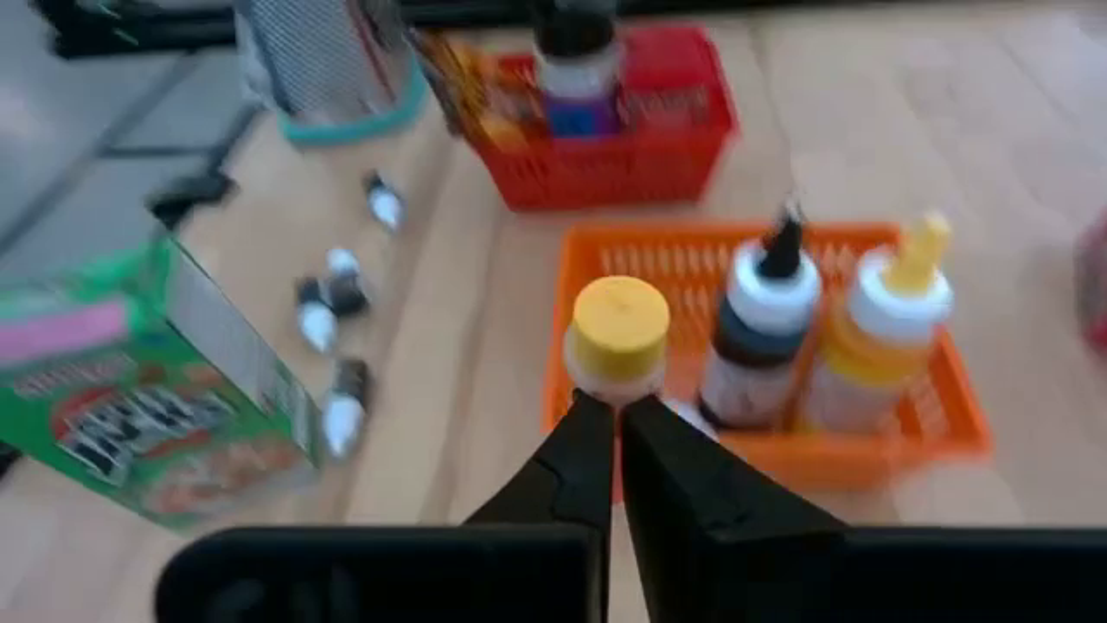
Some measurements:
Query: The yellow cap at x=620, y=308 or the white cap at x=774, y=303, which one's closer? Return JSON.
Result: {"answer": "yellow cap"}
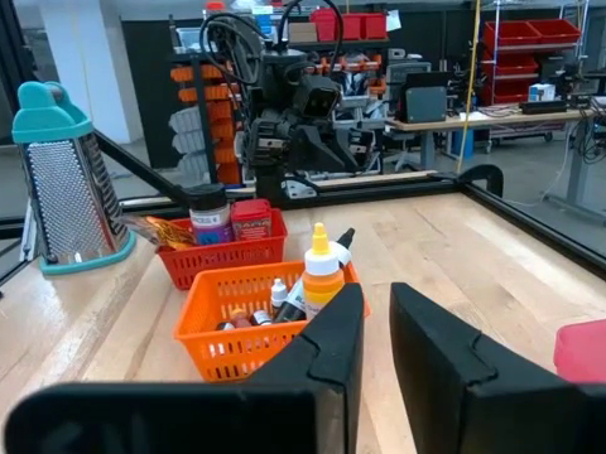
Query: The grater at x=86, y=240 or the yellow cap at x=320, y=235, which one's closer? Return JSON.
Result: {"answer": "yellow cap"}
